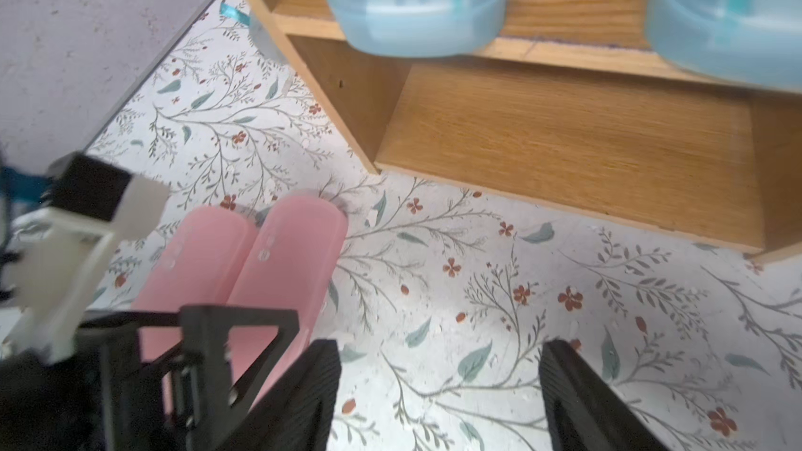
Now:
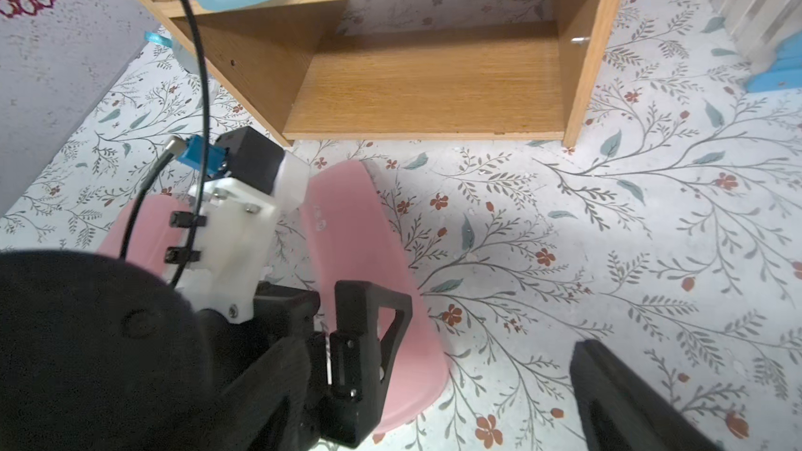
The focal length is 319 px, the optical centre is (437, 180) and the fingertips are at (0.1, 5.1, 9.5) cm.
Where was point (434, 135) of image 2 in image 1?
[573, 208]
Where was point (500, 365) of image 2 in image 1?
out of view
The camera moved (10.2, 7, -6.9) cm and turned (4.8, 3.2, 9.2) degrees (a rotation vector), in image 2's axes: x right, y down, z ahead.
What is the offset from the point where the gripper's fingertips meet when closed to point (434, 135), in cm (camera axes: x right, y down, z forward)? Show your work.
In image 1: (573, 208)
Lens distortion: small
Corrected for the turn = (573, 208) rotated by (-4.8, -3.2, -9.2) degrees = (558, 214)
Parallax in x = 558 - 434 = 124 px
Pixels from centre = 558 - 437 = 121 px
Depth = (focal length × move right - pixels from centre × move ahead) / parallax = (319 × 10.2 - 121 × (-6.9)) / 124 = (3253.8 - (-834.9)) / 124 = 4088.7 / 124 = 33.0 cm
Right of the camera ≈ -0.3 cm
Down from the camera ≈ -4.4 cm
From the fingertips = (right, down, depth) - fingertips = (-0.3, -4.4, 33.0) - (0.1, 5.1, 9.5) = (-0.4, -9.5, 23.5) cm
Would the fingertips close on that exact spot? no
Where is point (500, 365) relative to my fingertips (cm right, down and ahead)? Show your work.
In image 1: out of view, so can't triangulate
Depth ≈ 23.9 cm
Right of the camera ≈ 4.7 cm
Down from the camera ≈ 12.9 cm
From the fingertips = (right, down, depth) - fingertips = (4.7, 12.9, 23.9) - (0.1, 5.1, 9.5) = (4.6, 7.8, 14.4) cm
Would the fingertips close on that exact spot? no
